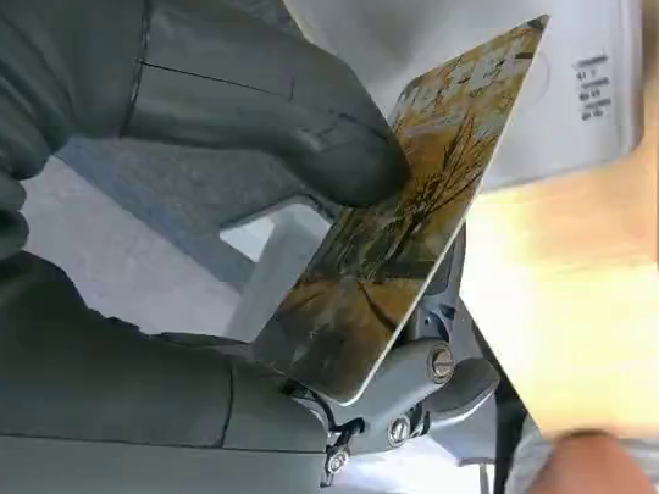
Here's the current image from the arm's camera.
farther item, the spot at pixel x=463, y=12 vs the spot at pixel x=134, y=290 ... the spot at pixel x=134, y=290
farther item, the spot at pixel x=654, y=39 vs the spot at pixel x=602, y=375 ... the spot at pixel x=602, y=375
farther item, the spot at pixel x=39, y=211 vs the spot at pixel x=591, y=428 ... the spot at pixel x=39, y=211
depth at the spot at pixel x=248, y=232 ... 1534 mm
